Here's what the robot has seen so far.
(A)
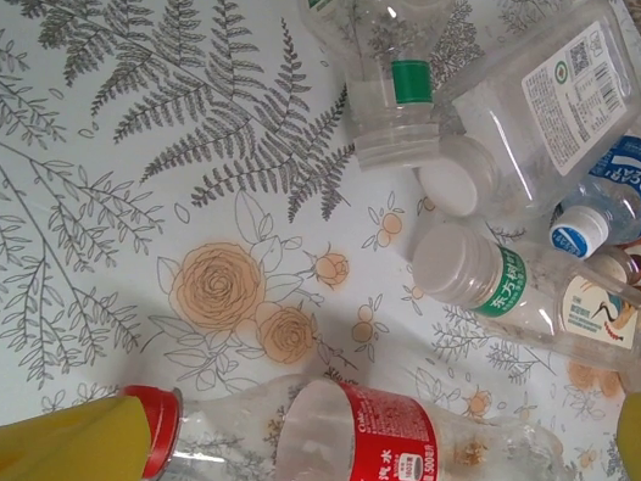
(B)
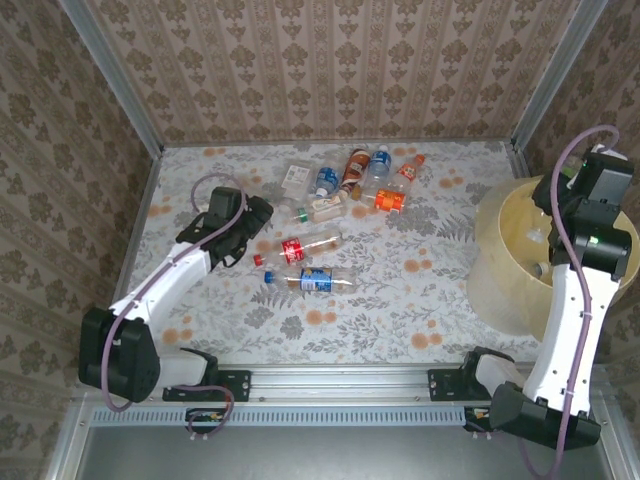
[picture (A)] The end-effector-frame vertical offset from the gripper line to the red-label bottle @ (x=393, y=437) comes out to 85 mm down.
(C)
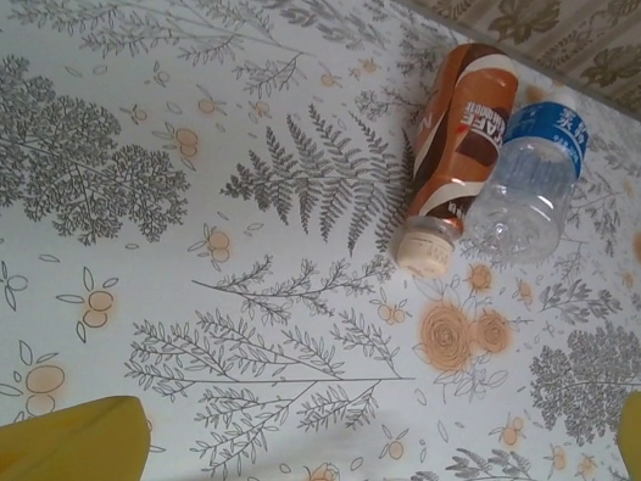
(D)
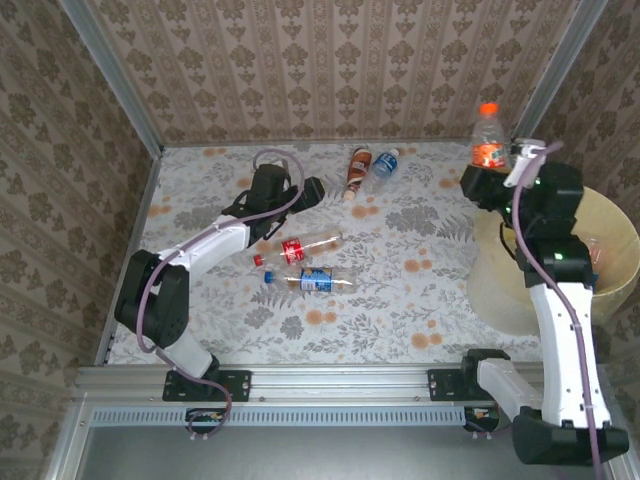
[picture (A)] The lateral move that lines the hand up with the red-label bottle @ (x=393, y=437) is 6 mm right.
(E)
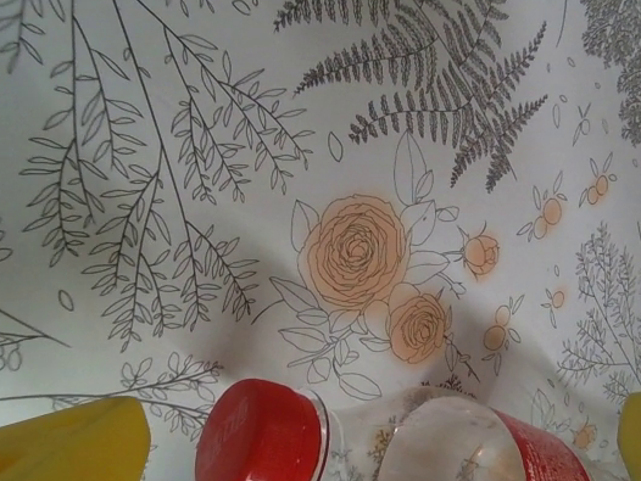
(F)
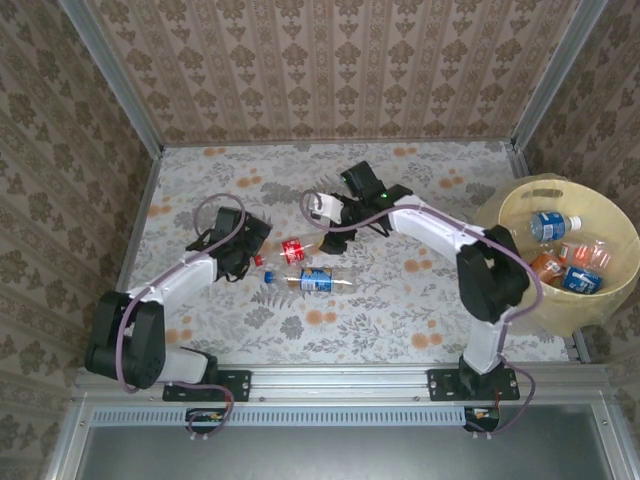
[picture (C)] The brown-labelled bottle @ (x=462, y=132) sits 233 mm from the gripper's fingertips.
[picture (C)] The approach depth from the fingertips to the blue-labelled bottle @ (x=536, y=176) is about 238 mm.
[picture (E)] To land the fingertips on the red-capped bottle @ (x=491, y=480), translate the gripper 34 mm right, 54 mm down and 27 mm forward.
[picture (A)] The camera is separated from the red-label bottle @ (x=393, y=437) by 195 mm.
